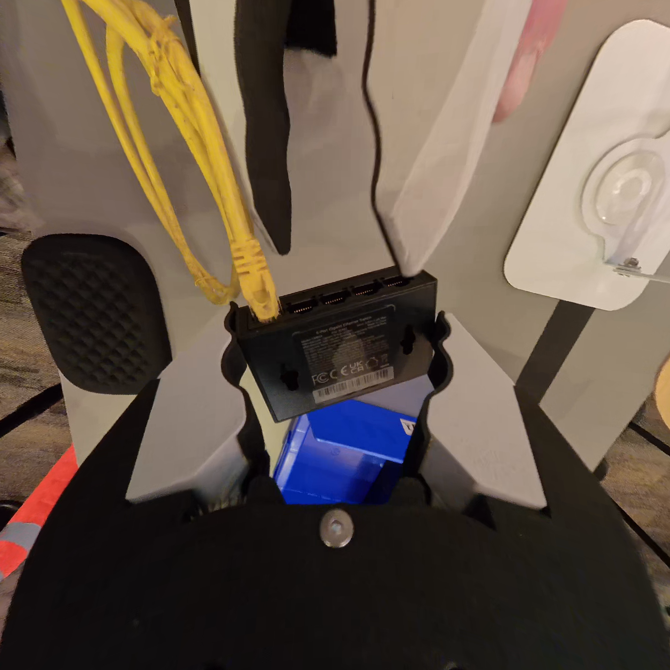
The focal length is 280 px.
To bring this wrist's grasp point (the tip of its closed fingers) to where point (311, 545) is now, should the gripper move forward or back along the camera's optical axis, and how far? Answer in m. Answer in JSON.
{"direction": "back", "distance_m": 0.105}

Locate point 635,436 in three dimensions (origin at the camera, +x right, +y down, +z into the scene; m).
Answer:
(1.460, 0.491, 1.365)

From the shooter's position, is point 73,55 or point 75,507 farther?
point 73,55

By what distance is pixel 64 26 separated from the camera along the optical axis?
0.226m

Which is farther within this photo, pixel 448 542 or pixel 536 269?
pixel 536 269

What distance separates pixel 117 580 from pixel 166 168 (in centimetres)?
32.3

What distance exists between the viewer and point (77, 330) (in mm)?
308

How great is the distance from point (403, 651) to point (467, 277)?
0.326 meters

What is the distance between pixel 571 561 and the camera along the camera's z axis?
49 millimetres

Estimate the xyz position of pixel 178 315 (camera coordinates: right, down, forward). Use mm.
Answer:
(-181, -22, 325)

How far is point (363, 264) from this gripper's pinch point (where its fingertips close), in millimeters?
168

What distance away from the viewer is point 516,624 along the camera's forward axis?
0.040 m

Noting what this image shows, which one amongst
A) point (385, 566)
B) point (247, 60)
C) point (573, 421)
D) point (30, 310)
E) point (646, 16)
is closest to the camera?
point (385, 566)

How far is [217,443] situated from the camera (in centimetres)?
6.8

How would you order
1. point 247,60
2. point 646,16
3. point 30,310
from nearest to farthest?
point 247,60, point 646,16, point 30,310

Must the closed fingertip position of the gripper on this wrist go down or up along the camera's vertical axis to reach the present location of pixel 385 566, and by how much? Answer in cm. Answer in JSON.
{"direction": "down", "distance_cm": 5.2}

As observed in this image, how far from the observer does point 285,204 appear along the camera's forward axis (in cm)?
10.3

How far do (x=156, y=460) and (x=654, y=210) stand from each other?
45.0 cm

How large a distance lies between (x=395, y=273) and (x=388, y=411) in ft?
0.937

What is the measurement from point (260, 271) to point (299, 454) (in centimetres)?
36.3

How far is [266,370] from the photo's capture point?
11.6 cm

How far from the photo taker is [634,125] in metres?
0.257

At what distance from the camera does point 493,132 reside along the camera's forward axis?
261mm

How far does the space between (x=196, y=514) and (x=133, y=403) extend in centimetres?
3.7

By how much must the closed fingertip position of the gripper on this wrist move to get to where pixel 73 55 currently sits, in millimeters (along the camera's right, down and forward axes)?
(-218, -217, 81)

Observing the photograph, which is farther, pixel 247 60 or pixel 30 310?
pixel 30 310

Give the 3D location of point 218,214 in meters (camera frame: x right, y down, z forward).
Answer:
(-0.118, -0.121, 0.284)
